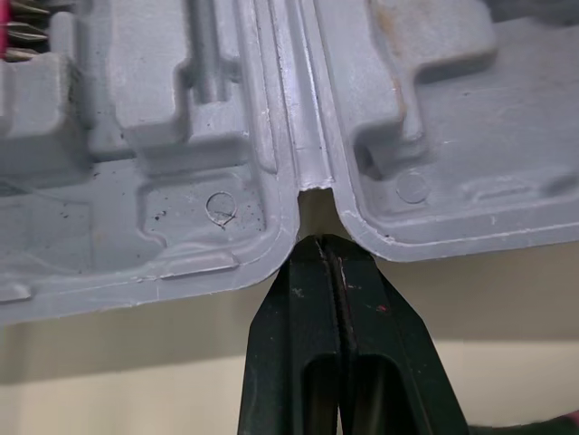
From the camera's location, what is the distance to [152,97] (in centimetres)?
9.1

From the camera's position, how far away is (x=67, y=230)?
0.099m

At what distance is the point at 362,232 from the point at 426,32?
61 millimetres

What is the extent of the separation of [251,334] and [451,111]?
0.271 feet

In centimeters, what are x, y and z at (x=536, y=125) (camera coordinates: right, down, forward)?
(6.9, -2.5, 10.0)

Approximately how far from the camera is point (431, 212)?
0.303 feet

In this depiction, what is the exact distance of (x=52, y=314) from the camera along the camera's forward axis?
7.7 cm

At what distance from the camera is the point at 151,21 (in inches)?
3.74

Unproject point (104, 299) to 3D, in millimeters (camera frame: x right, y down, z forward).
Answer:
(-42, 19, 80)

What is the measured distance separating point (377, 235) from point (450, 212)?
0.089 feet

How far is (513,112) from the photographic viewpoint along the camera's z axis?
0.101 m

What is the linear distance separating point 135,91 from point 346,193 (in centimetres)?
6.0

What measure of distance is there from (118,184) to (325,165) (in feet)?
0.198

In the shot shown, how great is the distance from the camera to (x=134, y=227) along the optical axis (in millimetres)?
98

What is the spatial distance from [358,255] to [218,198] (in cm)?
4.3

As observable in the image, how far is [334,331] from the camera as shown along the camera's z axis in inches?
2.39

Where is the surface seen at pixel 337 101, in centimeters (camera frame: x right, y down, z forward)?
(1.2, -2.8, 8.8)

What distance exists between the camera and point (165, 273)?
0.266 ft
